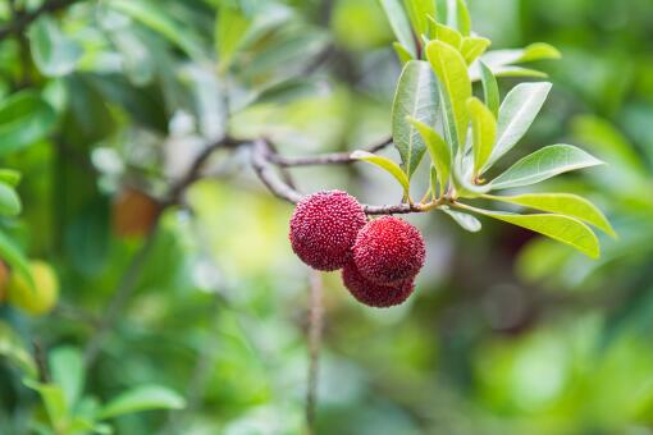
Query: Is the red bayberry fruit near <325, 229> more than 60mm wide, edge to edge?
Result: no
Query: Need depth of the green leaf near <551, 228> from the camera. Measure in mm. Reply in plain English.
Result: Looking through the camera, the green leaf near <551, 228> is about 442mm away.
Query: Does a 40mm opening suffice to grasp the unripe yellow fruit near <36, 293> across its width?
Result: yes
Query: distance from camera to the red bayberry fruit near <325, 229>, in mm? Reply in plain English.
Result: The camera sees the red bayberry fruit near <325, 229> at a depth of 443mm.
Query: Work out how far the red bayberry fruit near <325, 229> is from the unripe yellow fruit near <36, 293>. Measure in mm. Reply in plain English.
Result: The 3D distance between the red bayberry fruit near <325, 229> and the unripe yellow fruit near <36, 293> comes to 173mm.
